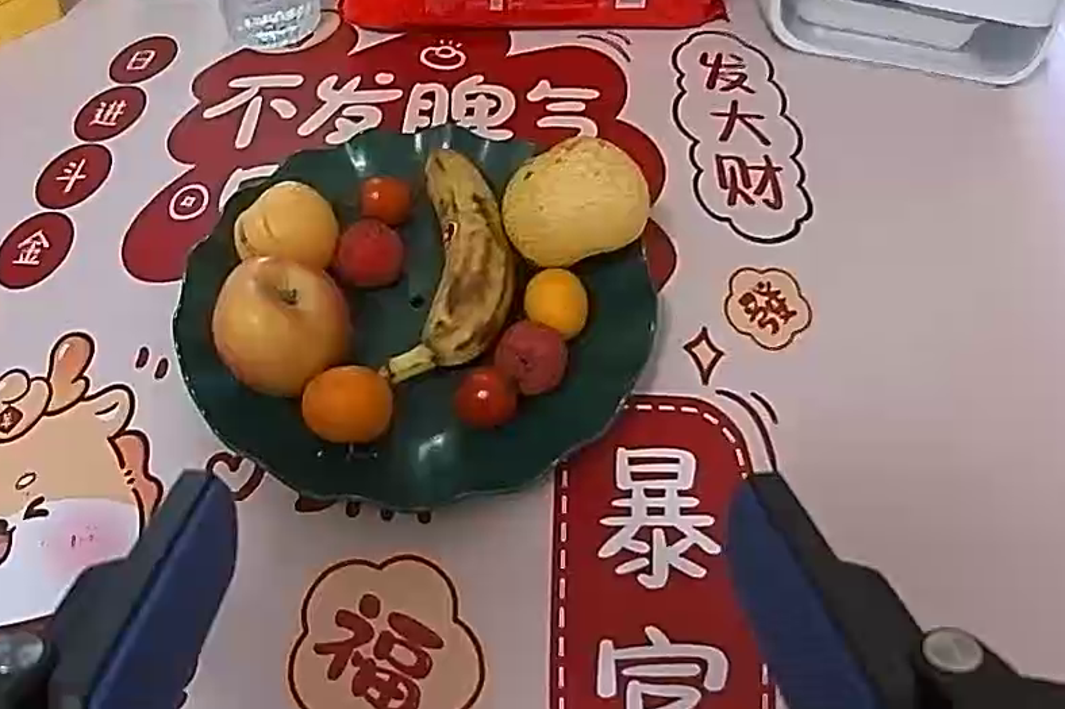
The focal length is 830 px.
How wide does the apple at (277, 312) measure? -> 2.5 inches
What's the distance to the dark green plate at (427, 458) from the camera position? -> 14.3 inches
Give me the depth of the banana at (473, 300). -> 15.2 inches
